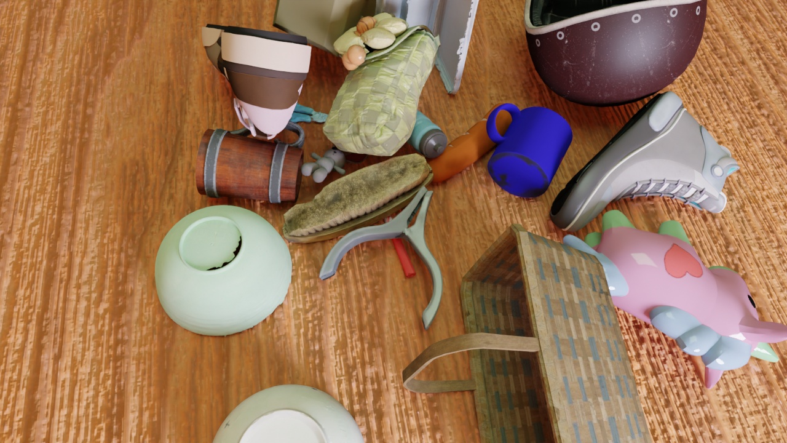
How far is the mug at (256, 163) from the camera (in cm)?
68.1
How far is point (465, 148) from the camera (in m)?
0.719
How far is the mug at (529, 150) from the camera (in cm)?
70.7
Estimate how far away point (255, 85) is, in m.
0.632
